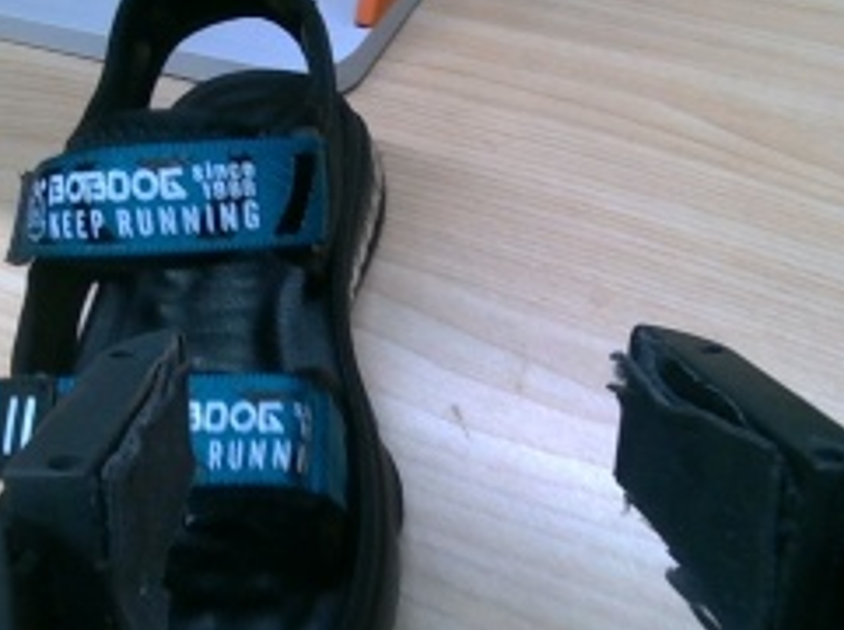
The breadth of the blue lettered strap located at <222, 194> is about 1.9 centimetres.
Lengthwise, the blue lettered strap located at <222, 194> comes in at around 6.0 centimetres.
